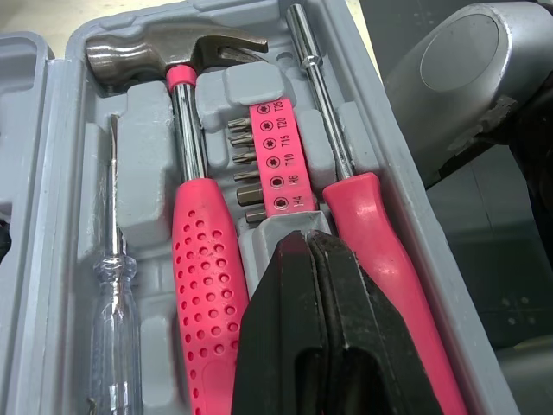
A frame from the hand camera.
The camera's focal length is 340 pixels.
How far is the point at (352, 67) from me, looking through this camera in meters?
The distance between the lens and the point at (352, 67) is 0.129 meters.

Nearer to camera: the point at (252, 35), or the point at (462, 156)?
Of the point at (252, 35) and the point at (462, 156), the camera is closer to the point at (252, 35).

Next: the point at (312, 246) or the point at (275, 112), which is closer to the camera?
In this photo, of the point at (312, 246) and the point at (275, 112), the one closer to the camera is the point at (312, 246).

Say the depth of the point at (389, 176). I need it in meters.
The picture puts the point at (389, 176) at a depth of 0.113 meters.

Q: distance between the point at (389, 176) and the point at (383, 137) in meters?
A straight line from the point at (389, 176) to the point at (383, 137) would be 0.014 meters long.

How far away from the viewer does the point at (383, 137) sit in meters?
The camera depth at the point at (383, 137) is 0.116 meters.

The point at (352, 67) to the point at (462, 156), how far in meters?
The point at (352, 67) and the point at (462, 156) are 0.194 meters apart.

